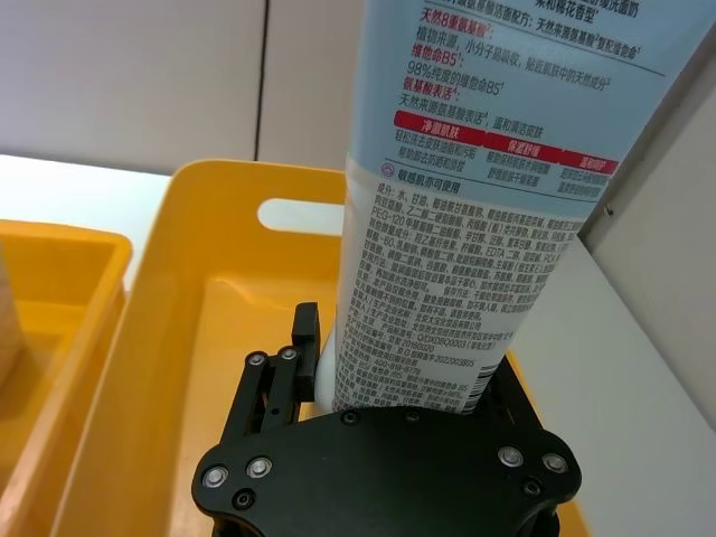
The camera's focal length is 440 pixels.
How far off is the pouch near (493, 168) from whoever took this picture in millimetres? Answer in a sentence. Answer: The depth of the pouch near (493, 168) is 87 mm.
Which of the two, the spot at (490, 413) or the spot at (135, 344), is further from the camera? Answer in a sentence. Answer: When the spot at (490, 413) and the spot at (135, 344) are compared by camera distance, the farther is the spot at (135, 344).
What's the depth to the spot at (263, 477) in millimetres? Answer in a sentence. Answer: In camera coordinates, the spot at (263, 477) has a depth of 103 mm.
Can you tell me whether the spot at (472, 78) or the spot at (417, 465) is closer to the camera? Answer in a sentence. Answer: From the camera's viewpoint, the closer of the spot at (472, 78) and the spot at (417, 465) is the spot at (472, 78).
Is the spot at (187, 186) located more distant from the camera compared to the spot at (574, 423)? Answer: no
Can you estimate how far the spot at (490, 413) is from the pouch near (493, 168) in millimetres? Answer in a sentence. Answer: The real-world distance between the pouch near (493, 168) and the spot at (490, 413) is approximately 76 mm.
